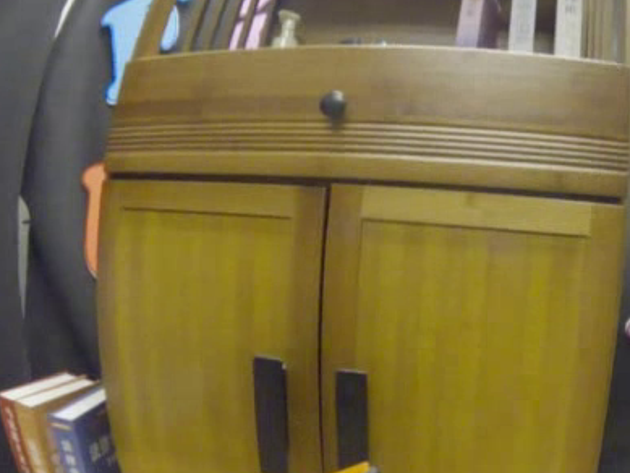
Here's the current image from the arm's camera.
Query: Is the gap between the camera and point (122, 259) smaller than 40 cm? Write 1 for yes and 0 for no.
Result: 0
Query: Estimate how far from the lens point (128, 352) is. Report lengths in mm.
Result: 549 mm
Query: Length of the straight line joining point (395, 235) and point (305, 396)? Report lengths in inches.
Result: 7.8 in
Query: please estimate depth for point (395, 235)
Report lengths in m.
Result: 0.463 m
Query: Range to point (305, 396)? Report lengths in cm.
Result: 48.7 cm
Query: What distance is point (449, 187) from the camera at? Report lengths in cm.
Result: 45.1 cm
